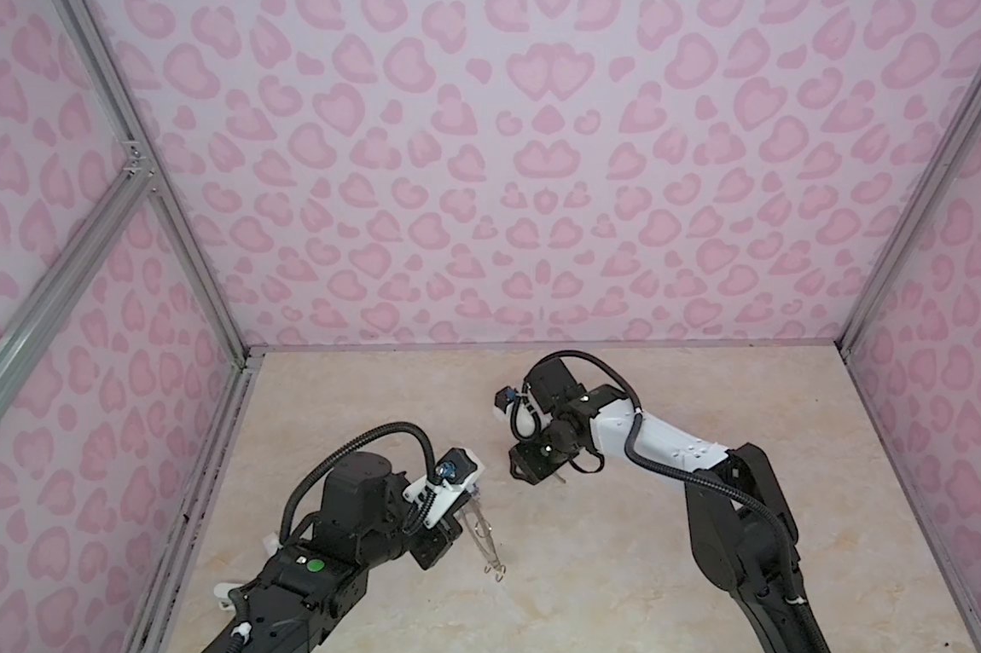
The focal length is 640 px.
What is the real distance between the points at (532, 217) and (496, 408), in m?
0.33
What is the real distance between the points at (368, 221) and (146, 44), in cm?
37.2
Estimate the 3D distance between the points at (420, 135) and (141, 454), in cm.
64.1
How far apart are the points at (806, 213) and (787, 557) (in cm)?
65.6
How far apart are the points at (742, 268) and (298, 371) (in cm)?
84.0
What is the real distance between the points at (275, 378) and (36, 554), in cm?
50.7
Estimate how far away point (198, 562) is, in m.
0.96
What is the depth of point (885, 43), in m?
0.86
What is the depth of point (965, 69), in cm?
87.6
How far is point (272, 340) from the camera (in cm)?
126.5
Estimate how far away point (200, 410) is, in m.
1.15
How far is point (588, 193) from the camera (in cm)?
103.2
